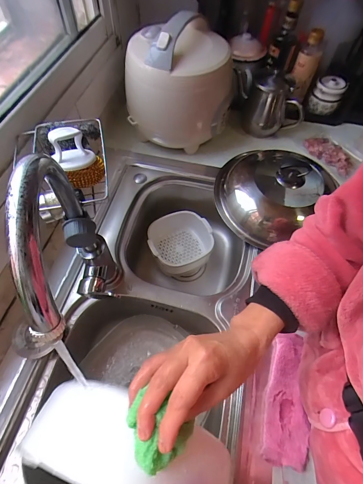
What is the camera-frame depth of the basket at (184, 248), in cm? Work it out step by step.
Edges: (178, 211), (178, 278)
Actual size parallel to the image plane ≈ 17.3 cm
Size in pixels = 278 - 211 = 67 px
Focal length ≈ 280 px
Distance from the camera = focal length · actual size / size in pixels = 280 · 17.3 / 67 = 72.3 cm
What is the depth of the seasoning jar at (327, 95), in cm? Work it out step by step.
Edges: (336, 75), (317, 115)
Actual size parallel to the image plane ≈ 12.4 cm
Size in pixels = √((336 - 317)² + (115 - 75)²) = 44 px
Distance from the camera = focal length · actual size / size in pixels = 280 · 12.4 / 44 = 78.9 cm
